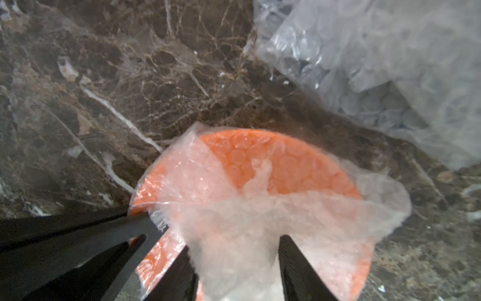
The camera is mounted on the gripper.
How far must I push the gripper forward so the fingertips line up with the stiff orange plate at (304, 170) (mm)? Leave out the unit. 10
How far must I push the gripper forward so the fingertips line up with the bubble wrap at (384, 59) (mm)? Leave out the unit. 17
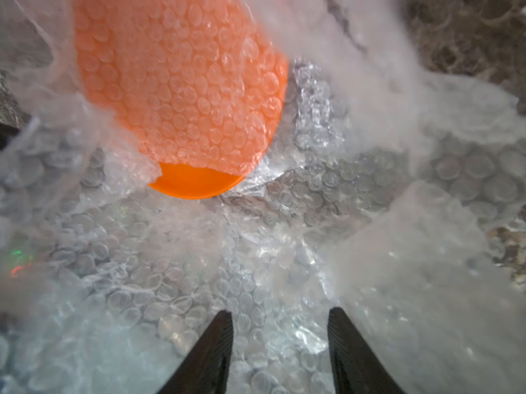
How far must I push the gripper forward so the fingertips line up with the bubble wrap at (365, 208) (mm)? Leave out the unit. 54
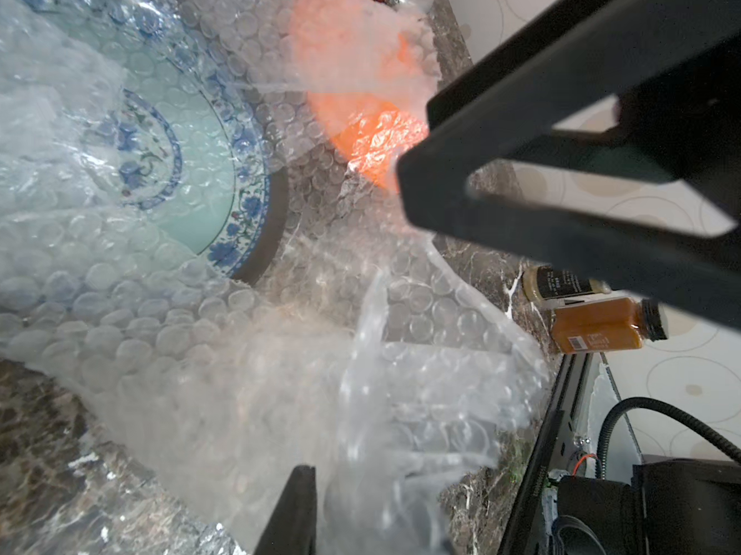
How far must I push the gripper forward so the fingertips line up with the bubble wrap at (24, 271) (mm)? Leave out the unit. 42
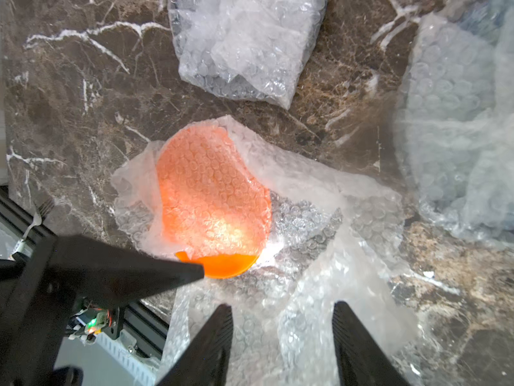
How far must I push the gripper forward so the fingertips line up with the bubble wrap at (243, 43) (mm)? Leave out the unit. 141
